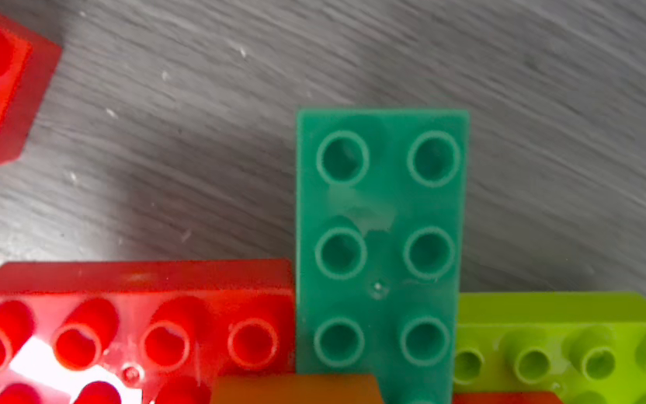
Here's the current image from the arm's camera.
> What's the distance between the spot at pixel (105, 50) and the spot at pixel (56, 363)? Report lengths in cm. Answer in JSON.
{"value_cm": 7.2}
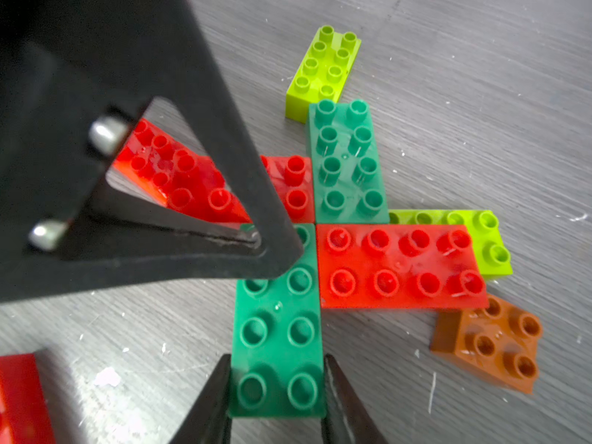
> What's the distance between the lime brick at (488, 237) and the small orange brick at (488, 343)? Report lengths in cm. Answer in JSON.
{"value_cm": 4.5}
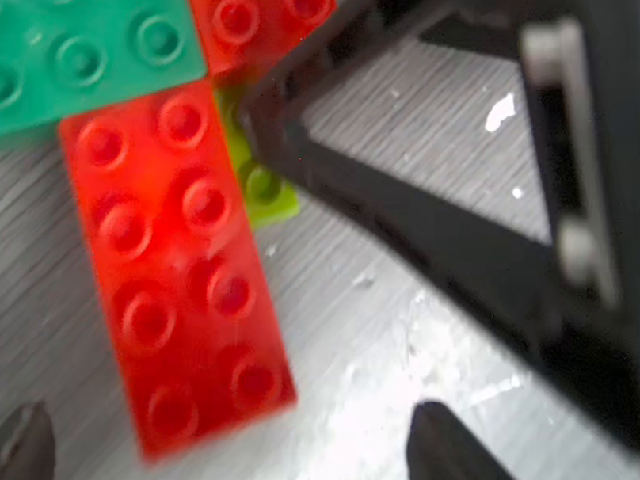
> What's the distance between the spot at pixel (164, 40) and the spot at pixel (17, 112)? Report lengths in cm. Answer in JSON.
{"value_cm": 3.1}
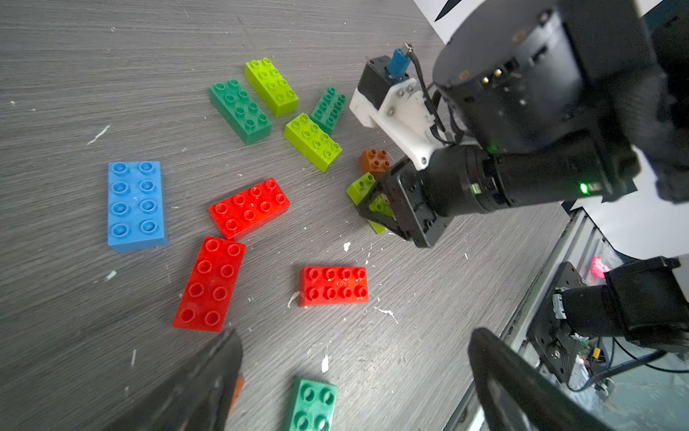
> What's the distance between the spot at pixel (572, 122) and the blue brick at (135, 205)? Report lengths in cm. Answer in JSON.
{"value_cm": 27.5}
